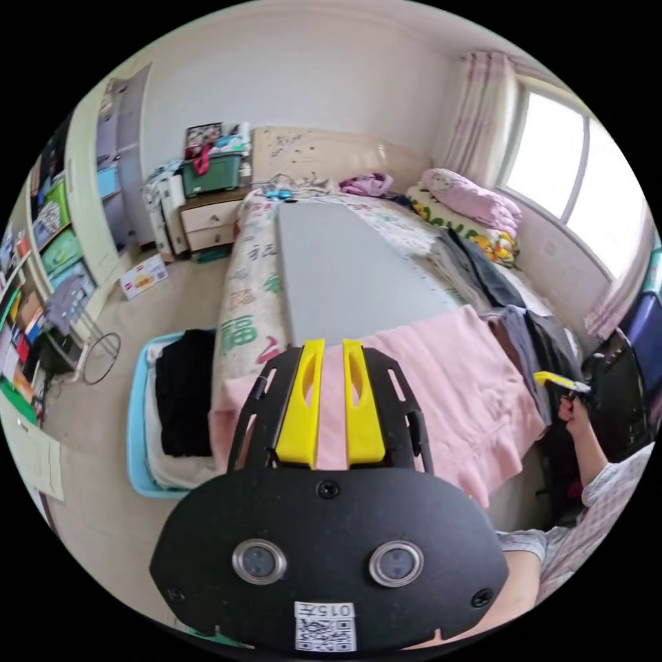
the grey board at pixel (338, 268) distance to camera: 620mm
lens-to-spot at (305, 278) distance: 559mm
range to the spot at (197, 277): 1345mm
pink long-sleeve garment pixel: (447, 372)
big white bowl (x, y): not in the image
